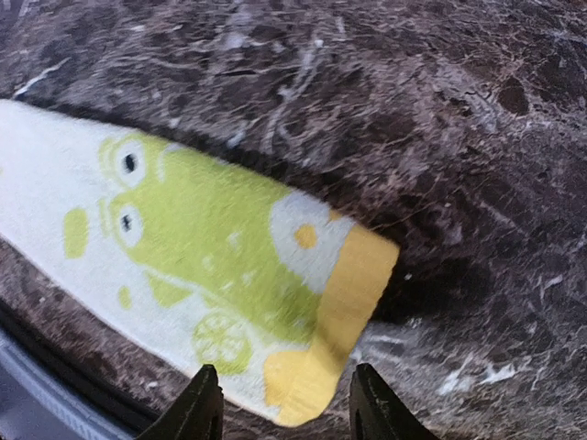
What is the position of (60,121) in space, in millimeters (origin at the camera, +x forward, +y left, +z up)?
(167, 151, 67)

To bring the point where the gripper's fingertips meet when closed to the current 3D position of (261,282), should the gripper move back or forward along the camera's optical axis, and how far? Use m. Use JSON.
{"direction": "forward", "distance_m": 0.037}

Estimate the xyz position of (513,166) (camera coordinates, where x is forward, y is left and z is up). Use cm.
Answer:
(11.1, -10.0, 2.4)

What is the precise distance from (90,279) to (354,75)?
0.197m

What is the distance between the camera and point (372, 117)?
126 mm

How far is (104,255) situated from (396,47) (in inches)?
7.64

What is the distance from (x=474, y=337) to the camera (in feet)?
0.412

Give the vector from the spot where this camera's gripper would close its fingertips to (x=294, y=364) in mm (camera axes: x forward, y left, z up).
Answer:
(40, -4, -13)

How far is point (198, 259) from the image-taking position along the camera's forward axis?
0.144 meters

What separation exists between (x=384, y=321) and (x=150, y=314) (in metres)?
0.127

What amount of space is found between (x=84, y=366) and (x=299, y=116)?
10.08 inches

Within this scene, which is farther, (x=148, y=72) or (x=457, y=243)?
(x=148, y=72)

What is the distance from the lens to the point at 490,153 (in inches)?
4.47

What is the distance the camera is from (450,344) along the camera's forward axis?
0.129 meters

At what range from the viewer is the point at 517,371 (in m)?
0.120

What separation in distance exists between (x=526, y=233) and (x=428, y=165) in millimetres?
57

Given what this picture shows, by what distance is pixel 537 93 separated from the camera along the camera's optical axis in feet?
0.334

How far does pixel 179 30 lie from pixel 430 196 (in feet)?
0.502

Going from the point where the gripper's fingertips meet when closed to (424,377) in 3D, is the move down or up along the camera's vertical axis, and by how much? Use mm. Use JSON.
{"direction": "down", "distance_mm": 27}

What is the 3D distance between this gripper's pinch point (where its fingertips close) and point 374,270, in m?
0.048

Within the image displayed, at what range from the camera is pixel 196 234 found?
0.140 m

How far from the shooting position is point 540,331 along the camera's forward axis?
0.115m

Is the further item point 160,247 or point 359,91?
point 160,247

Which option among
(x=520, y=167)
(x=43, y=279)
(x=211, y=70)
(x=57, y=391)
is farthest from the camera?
(x=57, y=391)

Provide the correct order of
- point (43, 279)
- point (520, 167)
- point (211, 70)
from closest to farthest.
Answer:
point (520, 167)
point (211, 70)
point (43, 279)

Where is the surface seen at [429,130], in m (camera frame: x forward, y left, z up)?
(0.120, -0.061, 0.038)
